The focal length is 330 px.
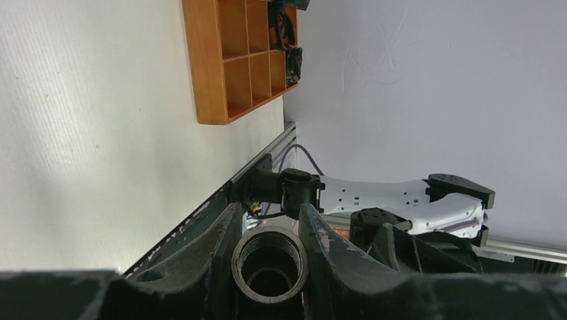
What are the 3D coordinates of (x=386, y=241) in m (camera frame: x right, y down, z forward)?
(0.075, 0.060, 0.242)

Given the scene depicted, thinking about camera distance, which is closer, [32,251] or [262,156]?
[32,251]

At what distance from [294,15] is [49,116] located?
0.500 meters

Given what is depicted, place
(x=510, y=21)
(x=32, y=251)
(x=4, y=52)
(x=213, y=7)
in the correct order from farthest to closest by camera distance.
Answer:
1. (x=510, y=21)
2. (x=213, y=7)
3. (x=32, y=251)
4. (x=4, y=52)

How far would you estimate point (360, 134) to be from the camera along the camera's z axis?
880 mm

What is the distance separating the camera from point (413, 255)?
250mm

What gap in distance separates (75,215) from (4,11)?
0.579 feet

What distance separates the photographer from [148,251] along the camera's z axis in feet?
1.337

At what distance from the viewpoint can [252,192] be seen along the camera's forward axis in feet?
2.127

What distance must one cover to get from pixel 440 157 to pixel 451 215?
0.402 meters

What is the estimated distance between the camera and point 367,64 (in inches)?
31.68

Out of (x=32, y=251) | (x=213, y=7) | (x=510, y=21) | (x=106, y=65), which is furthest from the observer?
(x=510, y=21)

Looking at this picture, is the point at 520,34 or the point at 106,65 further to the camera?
the point at 520,34

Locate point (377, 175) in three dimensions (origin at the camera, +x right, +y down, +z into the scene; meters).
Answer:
(0.256, 0.043, 0.909)

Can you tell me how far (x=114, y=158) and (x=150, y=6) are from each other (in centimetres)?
17.9

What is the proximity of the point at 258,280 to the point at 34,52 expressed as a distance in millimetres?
272

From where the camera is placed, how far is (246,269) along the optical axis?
11.6 centimetres

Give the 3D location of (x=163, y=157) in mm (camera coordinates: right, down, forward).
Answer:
(-154, -3, 419)

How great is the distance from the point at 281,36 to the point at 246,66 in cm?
12.5

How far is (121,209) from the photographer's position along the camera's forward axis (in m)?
0.360

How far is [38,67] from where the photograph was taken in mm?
263

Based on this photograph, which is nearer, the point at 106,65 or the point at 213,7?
the point at 106,65

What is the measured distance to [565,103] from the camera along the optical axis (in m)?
0.714
